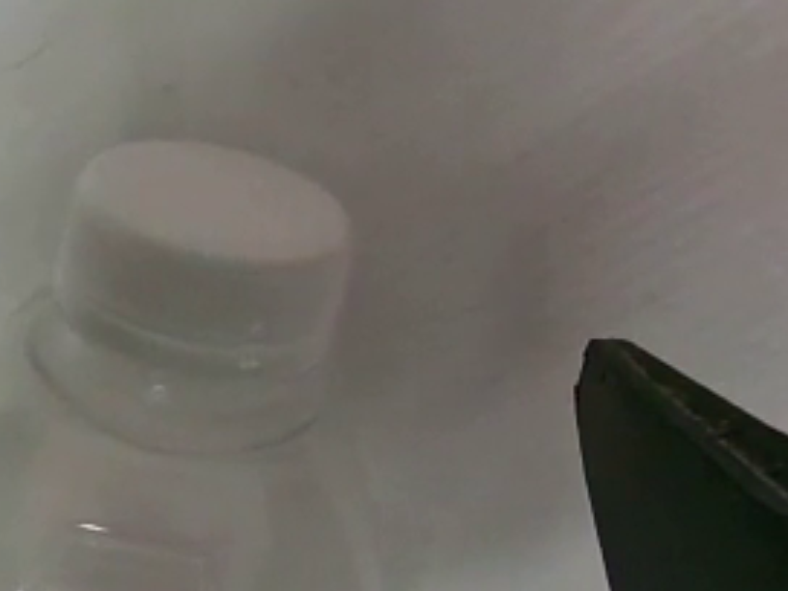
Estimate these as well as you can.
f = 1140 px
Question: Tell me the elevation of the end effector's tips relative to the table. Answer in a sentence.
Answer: The tips are 5.3 cm up.

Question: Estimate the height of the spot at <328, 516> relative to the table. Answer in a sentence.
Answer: It's 0.0 cm up.

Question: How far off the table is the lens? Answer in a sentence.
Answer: The camera is at 18.1 cm.

